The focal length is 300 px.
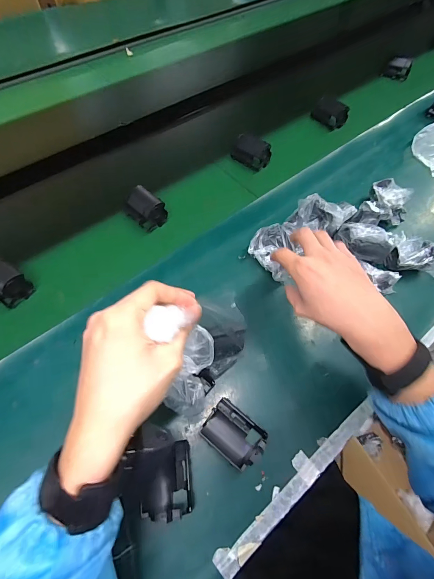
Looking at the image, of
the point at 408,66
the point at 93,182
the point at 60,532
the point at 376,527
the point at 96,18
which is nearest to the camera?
the point at 60,532

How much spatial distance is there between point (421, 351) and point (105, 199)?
1.996 feet

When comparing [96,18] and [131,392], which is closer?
[131,392]

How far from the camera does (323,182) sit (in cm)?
57.5

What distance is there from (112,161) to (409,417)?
25.82 inches

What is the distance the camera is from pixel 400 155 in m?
0.632

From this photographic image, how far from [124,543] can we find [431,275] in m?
0.546

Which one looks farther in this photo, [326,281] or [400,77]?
[400,77]

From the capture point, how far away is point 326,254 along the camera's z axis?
1.093 ft

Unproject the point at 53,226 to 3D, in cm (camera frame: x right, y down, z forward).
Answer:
(-32.2, -12.4, 58.5)

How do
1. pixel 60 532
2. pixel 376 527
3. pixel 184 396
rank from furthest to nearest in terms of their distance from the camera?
1. pixel 376 527
2. pixel 184 396
3. pixel 60 532

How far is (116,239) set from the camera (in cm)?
48.9

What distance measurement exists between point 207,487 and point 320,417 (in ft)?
0.539

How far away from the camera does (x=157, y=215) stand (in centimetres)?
49.8

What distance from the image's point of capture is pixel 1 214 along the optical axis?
536 millimetres

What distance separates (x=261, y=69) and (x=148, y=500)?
101.6 centimetres

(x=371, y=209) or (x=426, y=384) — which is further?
(x=371, y=209)

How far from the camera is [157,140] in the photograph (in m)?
0.645

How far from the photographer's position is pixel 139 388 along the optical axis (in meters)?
0.215

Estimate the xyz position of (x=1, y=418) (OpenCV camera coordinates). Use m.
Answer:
(-0.259, 0.155, 0.357)

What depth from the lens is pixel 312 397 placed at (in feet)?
1.304

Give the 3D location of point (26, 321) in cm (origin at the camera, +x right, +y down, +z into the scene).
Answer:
(-27.6, 4.6, 42.8)

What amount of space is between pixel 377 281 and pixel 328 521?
0.366 m
